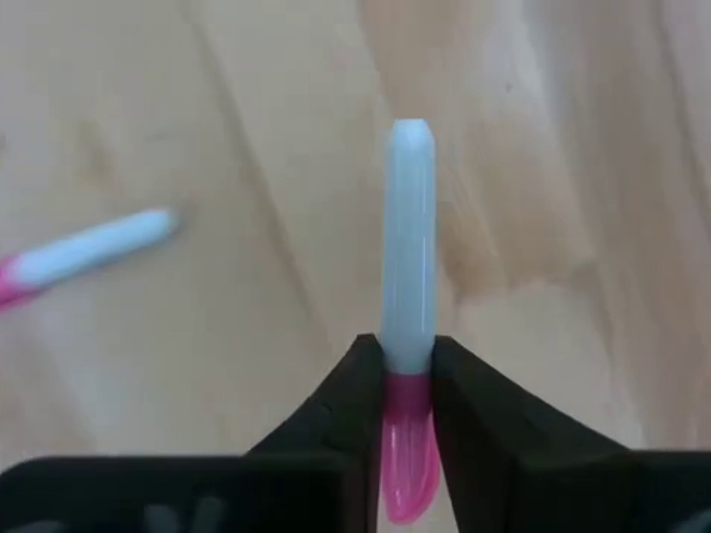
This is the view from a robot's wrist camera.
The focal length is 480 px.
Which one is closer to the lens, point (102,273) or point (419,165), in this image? Point (419,165)
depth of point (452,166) 14.4cm
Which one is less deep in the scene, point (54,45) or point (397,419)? Point (397,419)
